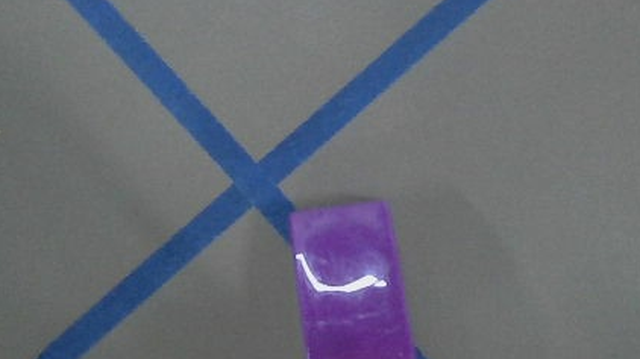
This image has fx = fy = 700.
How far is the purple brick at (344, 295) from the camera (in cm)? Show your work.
Actual span ~ 2.9 cm
Endpoints: (301, 302), (402, 286)
Span in pixels = sqrt((402 - 301)**2 + (302 - 286)**2) = 102 px
Depth = focal length * actual span / span in pixels = 700 * 2.9 / 102 = 19.9 cm
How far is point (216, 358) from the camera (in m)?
0.23
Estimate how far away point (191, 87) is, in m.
0.23
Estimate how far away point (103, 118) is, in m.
0.23
